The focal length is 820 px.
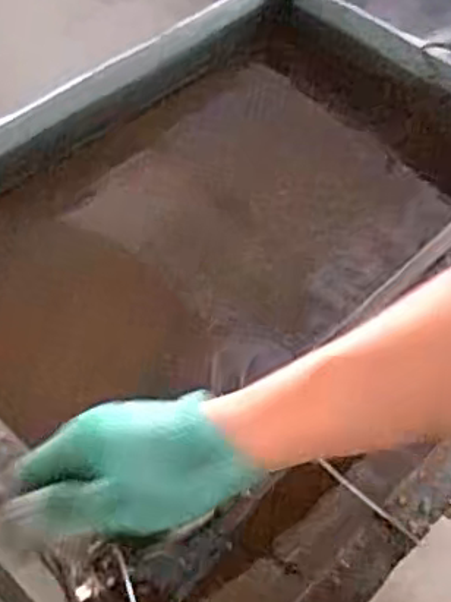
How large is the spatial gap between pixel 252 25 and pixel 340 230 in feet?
0.954

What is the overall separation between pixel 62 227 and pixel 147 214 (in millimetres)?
119

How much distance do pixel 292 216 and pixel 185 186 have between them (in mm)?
152

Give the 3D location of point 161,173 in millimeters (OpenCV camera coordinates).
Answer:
(-85, -165, 1069)

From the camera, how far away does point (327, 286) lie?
45.97 inches

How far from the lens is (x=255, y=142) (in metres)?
1.090

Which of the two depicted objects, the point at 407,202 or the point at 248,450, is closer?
the point at 248,450

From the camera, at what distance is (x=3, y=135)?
941mm

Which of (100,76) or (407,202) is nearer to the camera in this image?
(100,76)

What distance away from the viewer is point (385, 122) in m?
1.062

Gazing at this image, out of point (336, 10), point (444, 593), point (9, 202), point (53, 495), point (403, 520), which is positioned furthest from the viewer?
point (444, 593)

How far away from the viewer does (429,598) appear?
4.782 ft

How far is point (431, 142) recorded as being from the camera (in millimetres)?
1056

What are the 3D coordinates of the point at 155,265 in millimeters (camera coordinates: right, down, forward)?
(-96, -47, 1103)

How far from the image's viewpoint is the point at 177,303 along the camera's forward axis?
113.5 centimetres

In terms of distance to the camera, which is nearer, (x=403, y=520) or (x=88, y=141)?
(x=403, y=520)

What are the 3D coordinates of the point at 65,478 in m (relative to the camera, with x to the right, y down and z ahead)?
(-0.088, 0.097, 0.441)

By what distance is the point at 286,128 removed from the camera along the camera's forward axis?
1.085 metres

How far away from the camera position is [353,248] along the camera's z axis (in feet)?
3.751

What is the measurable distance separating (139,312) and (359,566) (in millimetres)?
574

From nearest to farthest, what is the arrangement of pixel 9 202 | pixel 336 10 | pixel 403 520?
1. pixel 403 520
2. pixel 9 202
3. pixel 336 10

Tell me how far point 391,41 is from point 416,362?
0.730 meters

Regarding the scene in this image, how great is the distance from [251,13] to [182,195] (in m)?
0.244
